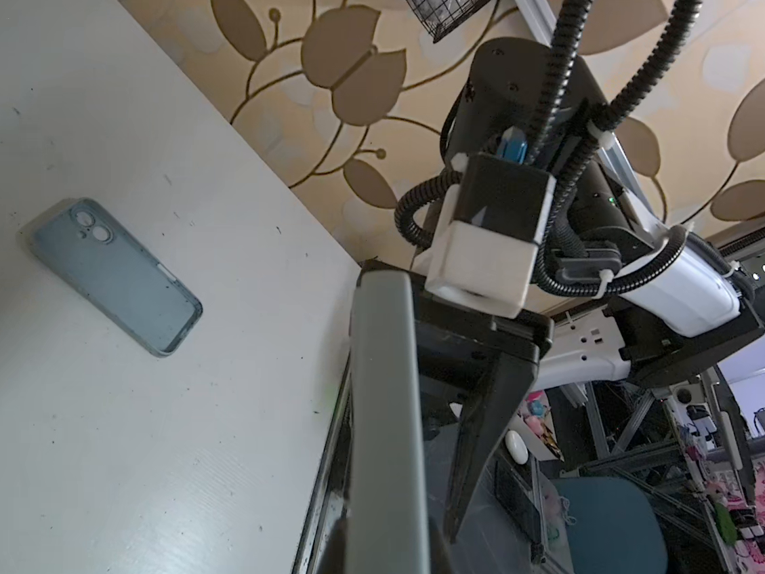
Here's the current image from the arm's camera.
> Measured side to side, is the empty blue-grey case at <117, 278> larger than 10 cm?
no
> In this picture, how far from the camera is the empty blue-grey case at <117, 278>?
424 mm
